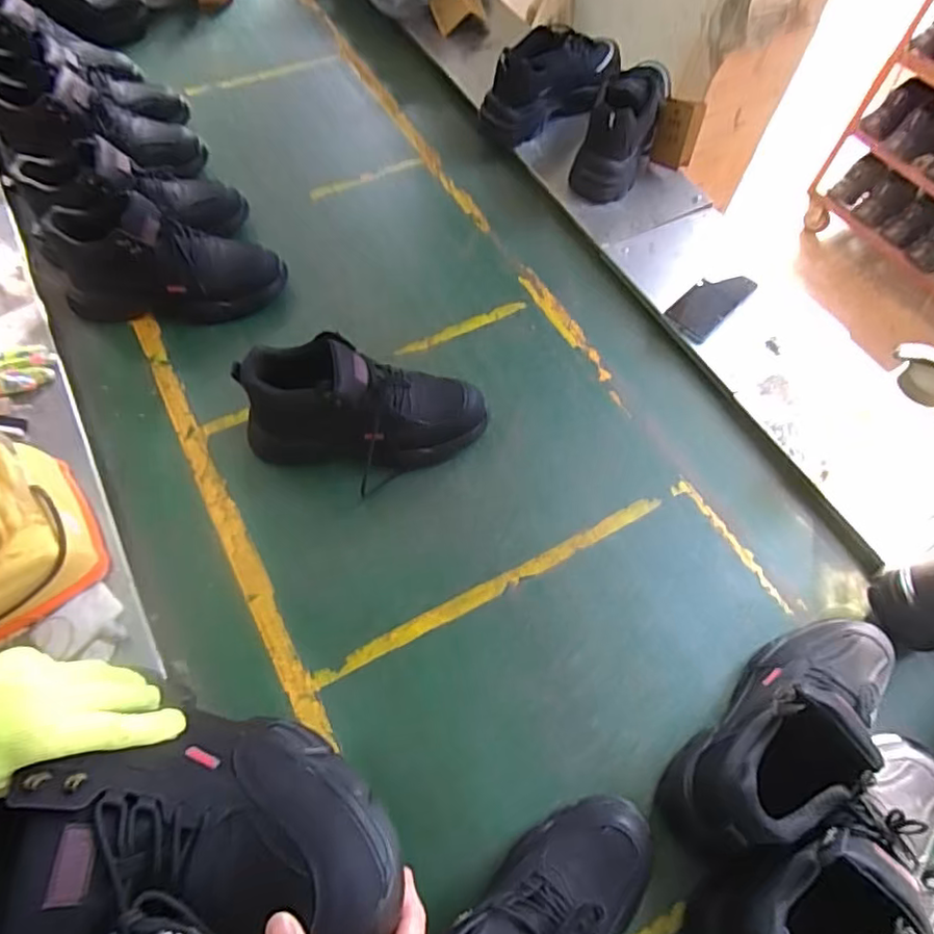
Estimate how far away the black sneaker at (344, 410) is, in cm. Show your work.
Opposite edges: (235, 381), (482, 394)
Real size parallel to the image plane ≈ 31.2 cm
Size in pixels = √((482 − 235)² + (394 − 381)²) = 247 px
Focal length ≈ 630 px
Distance = focal length × real size / size in pixels = 630 × 31.2 / 247 = 79.6 cm
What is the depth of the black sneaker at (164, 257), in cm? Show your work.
Opposite edges: (48, 256), (283, 260)
Real size parallel to the image plane ≈ 33.7 cm
Size in pixels = √((283 − 48)² + (260 − 256)²) = 235 px
Distance = focal length × real size / size in pixels = 630 × 33.7 / 235 = 90.3 cm
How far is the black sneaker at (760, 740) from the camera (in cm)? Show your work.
Opposite edges: (876, 627), (698, 854)
Real size parallel to the image plane ≈ 28.9 cm
Size in pixels = √((876 − 698)² + (854 − 627)²) = 288 px
Distance = focal length × real size / size in pixels = 630 × 28.9 / 288 = 63.2 cm
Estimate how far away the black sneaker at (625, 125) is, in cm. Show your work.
Opposite edges: (644, 63), (593, 204)
Real size parallel to the image plane ≈ 25.2 cm
Size in pixels = √((644 − 593)² + (204 − 63)²) = 150 px
Distance = focal length × real size / size in pixels = 630 × 25.2 / 150 = 105.8 cm
